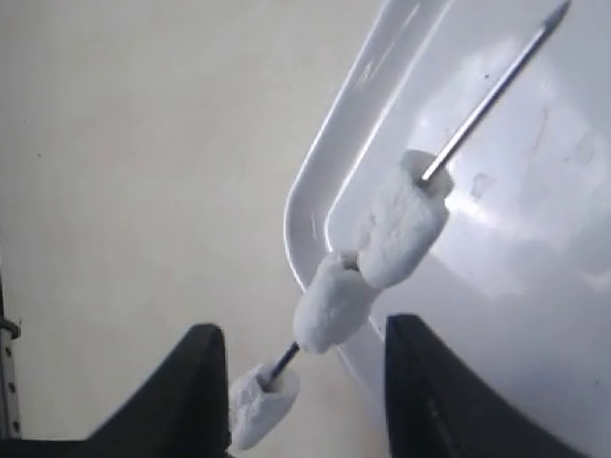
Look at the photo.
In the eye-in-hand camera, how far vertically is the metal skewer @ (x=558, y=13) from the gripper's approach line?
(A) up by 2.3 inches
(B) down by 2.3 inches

A

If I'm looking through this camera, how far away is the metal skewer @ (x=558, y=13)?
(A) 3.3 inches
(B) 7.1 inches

B

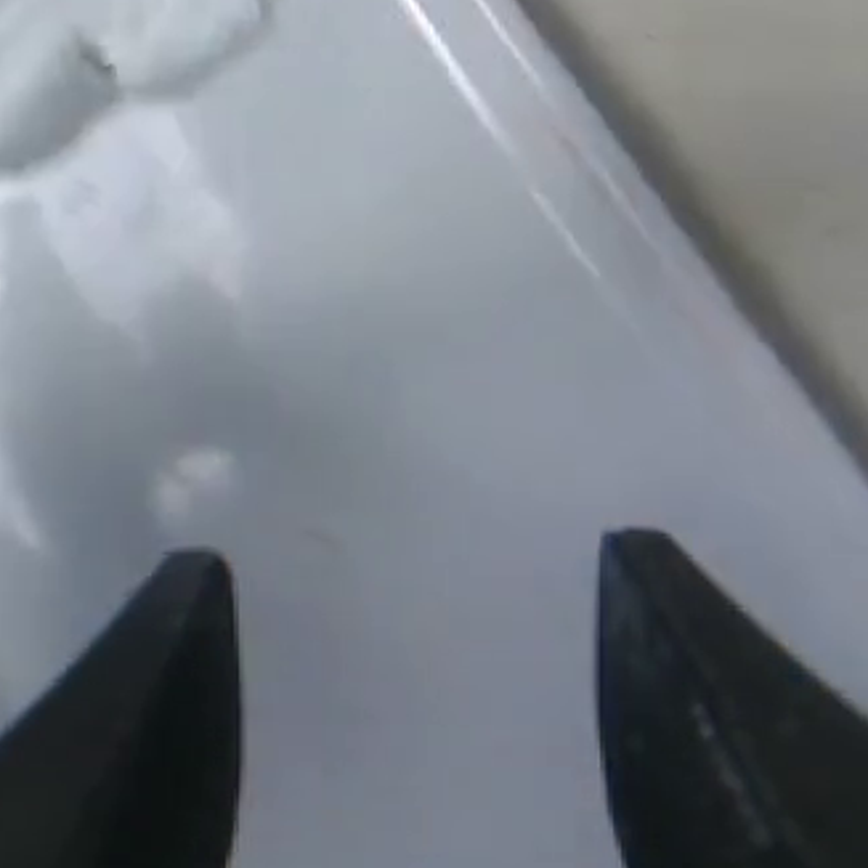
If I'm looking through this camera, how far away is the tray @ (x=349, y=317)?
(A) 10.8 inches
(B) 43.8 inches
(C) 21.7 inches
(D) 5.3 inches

A

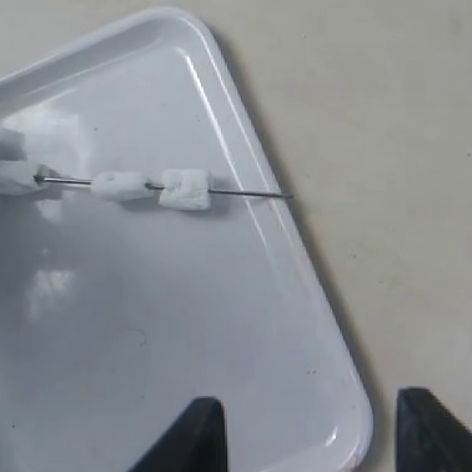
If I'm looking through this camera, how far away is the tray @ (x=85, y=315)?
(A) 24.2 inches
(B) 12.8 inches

B

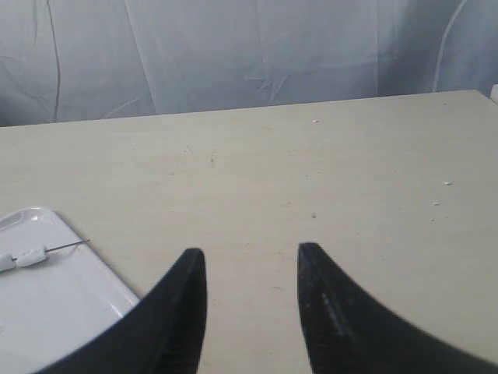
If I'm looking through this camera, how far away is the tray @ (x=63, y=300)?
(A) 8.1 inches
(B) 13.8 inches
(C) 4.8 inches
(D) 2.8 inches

B

